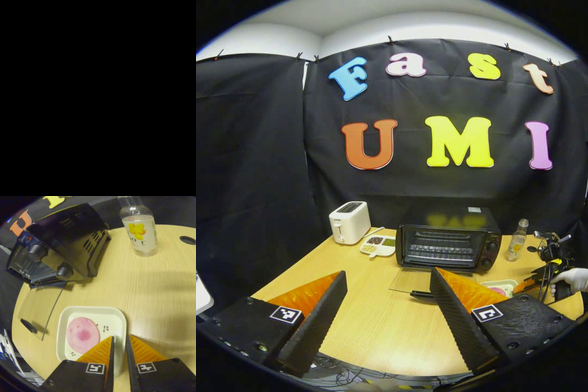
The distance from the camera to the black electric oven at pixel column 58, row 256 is 141 mm.
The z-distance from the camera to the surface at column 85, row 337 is 150 mm.
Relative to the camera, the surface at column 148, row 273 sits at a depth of 153 mm.
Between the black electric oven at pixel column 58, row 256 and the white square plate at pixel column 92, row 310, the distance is 117 mm.
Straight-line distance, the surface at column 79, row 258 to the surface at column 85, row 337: 153 mm.
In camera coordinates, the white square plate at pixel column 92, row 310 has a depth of 163 mm.
